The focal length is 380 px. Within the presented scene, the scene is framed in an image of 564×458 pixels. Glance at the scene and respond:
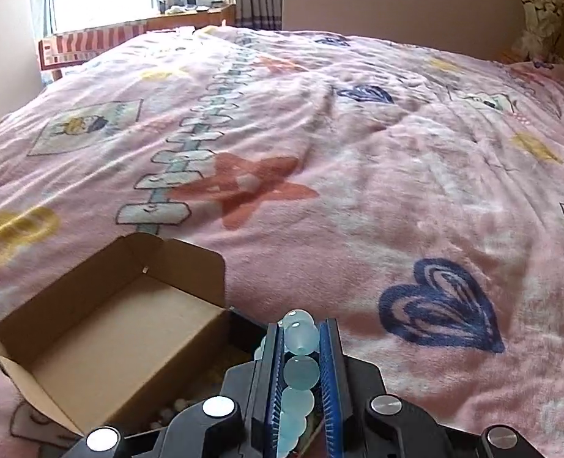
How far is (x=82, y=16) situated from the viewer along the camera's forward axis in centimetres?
222.6

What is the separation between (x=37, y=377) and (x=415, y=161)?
532 millimetres

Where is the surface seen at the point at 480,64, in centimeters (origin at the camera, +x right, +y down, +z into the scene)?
(71.6, -61.2, 114.5)

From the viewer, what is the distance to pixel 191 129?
1.839 ft

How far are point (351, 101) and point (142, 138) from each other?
40.5cm

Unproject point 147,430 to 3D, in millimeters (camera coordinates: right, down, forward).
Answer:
(-93, 134, 217)

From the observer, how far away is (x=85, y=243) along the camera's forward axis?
35.7 cm

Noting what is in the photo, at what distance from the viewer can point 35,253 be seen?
1.092 ft

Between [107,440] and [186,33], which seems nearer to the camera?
[107,440]

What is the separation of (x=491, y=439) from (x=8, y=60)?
2148 mm

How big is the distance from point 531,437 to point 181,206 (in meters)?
0.409

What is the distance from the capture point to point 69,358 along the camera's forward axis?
236 millimetres

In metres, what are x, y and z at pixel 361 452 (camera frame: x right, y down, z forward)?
(0.016, 0.046, 0.067)

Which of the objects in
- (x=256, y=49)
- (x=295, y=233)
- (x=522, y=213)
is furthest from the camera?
(x=256, y=49)

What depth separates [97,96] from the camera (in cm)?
68.3

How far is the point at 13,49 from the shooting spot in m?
1.394

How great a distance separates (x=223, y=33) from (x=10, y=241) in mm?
1078

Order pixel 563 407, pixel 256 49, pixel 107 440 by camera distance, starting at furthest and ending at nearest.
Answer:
pixel 256 49 → pixel 563 407 → pixel 107 440

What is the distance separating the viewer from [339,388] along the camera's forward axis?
0.086 meters

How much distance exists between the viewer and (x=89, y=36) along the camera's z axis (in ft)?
5.644

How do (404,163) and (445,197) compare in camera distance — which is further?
(404,163)

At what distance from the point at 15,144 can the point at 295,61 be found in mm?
705

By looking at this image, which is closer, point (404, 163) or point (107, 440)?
point (107, 440)
